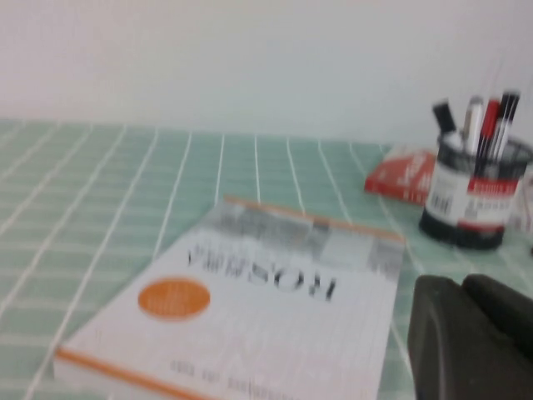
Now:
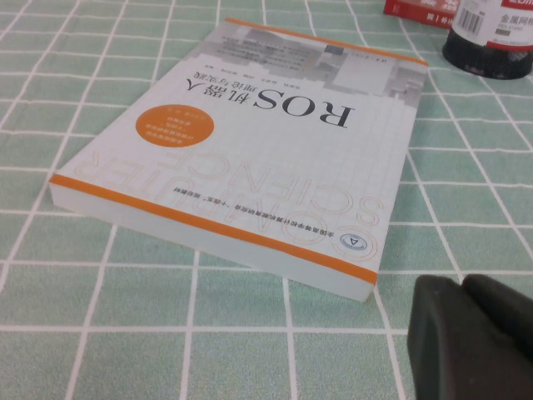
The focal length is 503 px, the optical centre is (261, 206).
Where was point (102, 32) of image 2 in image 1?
[110, 208]
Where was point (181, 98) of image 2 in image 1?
[181, 272]
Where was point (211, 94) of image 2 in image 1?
[209, 268]
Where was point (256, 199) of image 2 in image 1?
[249, 374]
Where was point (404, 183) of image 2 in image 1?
[389, 356]
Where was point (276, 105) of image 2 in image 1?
[269, 278]
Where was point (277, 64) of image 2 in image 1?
[269, 239]
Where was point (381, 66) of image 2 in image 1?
[362, 241]
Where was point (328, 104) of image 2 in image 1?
[316, 278]
